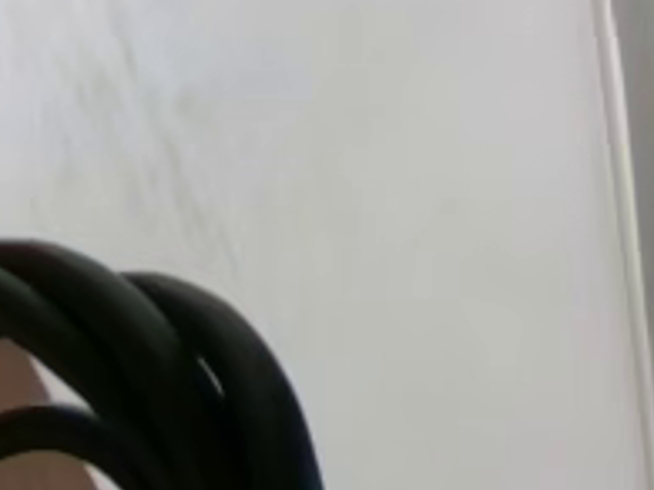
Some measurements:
1. what is distance of point <219, 119> to the camera
Give it in millimetres.
526
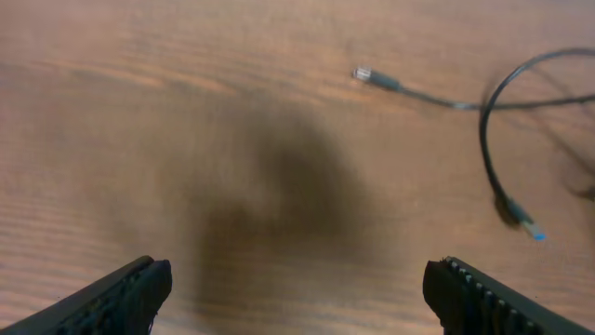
2. what is distance of point <505, 299> to the camera
Give it in millimetres.
69
